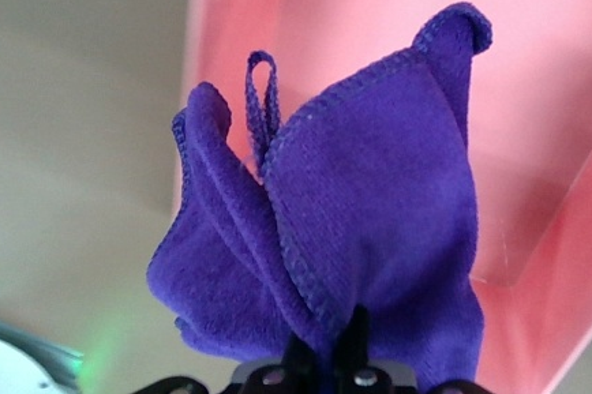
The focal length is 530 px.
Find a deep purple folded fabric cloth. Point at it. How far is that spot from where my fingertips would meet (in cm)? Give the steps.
Where the fingertips would meet: pixel (335, 338), depth ≈ 16.4 cm
Deep purple folded fabric cloth: pixel (338, 213), depth ≈ 15.7 cm
Forward = object depth - fingertip depth = 15.7 - 16.4 = -0.7 cm
Right of the fingertips ≈ 0.2 cm
Down from the fingertips ≈ -4.0 cm
Total distance = √(forward² + right² + down²) = √((-0.7)² + 0.2² + (-4.0)²) = 4.1 cm
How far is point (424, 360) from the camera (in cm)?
17.1
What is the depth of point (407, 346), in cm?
17.0
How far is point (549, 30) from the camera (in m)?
0.308
